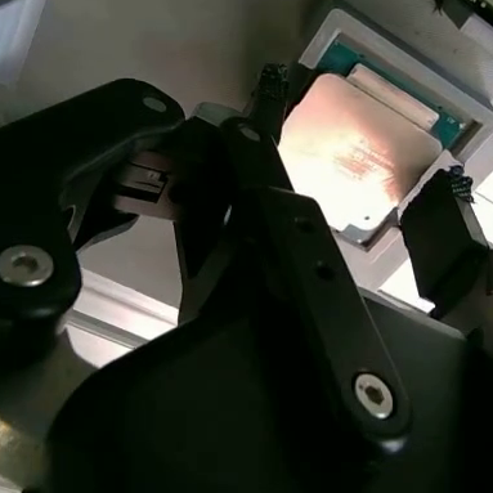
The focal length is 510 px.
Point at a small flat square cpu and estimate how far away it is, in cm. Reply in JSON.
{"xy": [353, 151], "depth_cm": 14.7}
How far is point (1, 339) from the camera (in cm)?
5.9
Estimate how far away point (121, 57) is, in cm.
14.9
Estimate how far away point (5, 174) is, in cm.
7.4
